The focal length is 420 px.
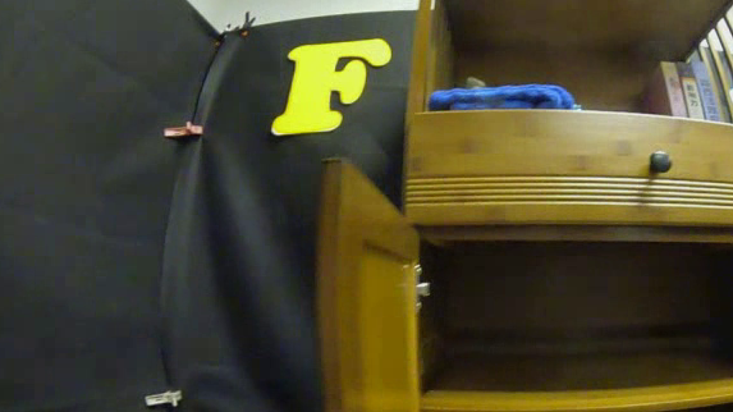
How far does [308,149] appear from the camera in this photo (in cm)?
95.1

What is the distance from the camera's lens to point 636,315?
0.631 meters

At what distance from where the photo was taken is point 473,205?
1.354ft

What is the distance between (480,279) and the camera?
29.76 inches

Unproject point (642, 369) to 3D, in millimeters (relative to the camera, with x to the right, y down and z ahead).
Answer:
(408, 274, 465)

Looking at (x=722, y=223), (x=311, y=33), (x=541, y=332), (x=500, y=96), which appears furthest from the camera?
(x=311, y=33)

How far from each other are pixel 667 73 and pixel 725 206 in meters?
0.438

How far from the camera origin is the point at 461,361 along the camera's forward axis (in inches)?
25.67

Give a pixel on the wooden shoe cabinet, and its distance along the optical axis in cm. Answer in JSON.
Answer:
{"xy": [619, 170], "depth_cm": 36.7}

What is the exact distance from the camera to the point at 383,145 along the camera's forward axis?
904 millimetres

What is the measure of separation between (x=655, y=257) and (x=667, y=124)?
0.435 meters

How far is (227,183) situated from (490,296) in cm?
68.0

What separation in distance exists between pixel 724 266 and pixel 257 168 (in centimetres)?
104.3

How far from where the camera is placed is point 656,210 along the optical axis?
34.2 cm

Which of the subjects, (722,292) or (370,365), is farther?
(722,292)

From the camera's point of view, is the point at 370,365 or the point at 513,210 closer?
the point at 370,365

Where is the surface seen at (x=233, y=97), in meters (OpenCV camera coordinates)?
(-0.374, -0.336, 1.046)

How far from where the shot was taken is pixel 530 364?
59.0 centimetres

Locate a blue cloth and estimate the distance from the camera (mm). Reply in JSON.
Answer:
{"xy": [502, 99], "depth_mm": 486}
